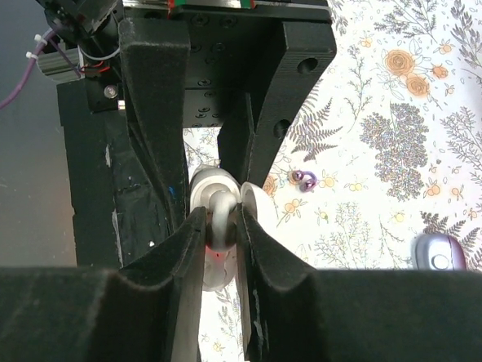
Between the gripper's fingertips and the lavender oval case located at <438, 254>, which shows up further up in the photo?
In the photo, the gripper's fingertips appear further up.

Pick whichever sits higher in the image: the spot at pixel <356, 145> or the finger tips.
The spot at pixel <356, 145> is higher in the image.

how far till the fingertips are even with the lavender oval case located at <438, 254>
Something like 7.7cm.

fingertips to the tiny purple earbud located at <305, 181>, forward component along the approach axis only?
17.1cm.

